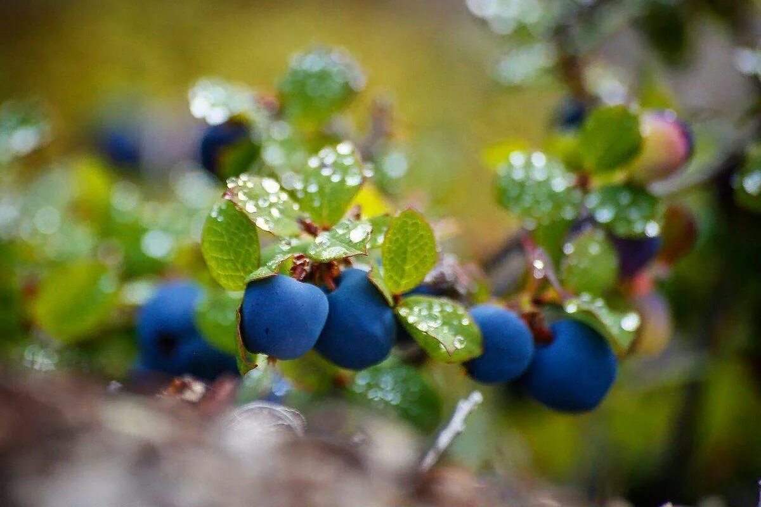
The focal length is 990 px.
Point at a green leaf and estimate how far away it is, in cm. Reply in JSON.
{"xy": [399, 393], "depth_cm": 11.3}
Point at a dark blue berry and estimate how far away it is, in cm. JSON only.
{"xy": [177, 335], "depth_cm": 12.0}
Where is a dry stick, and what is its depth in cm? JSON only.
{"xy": [451, 429], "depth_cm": 9.8}
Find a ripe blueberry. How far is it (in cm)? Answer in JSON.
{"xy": [571, 369], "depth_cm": 9.8}
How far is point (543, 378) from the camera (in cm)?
9.9
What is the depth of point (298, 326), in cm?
8.5
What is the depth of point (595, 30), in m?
0.144
